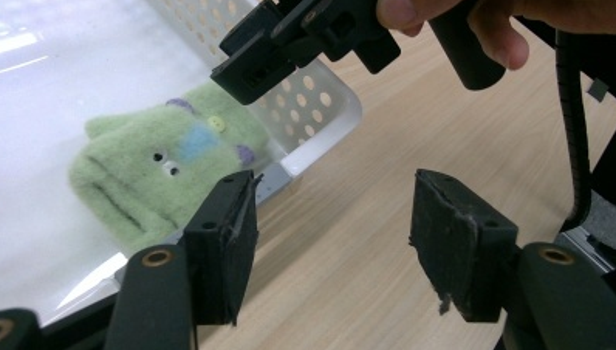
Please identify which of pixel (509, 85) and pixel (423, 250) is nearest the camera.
pixel (423, 250)
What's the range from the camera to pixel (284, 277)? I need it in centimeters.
~21.2 centimeters
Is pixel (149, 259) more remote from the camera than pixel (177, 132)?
no
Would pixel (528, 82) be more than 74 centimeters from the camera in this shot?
no
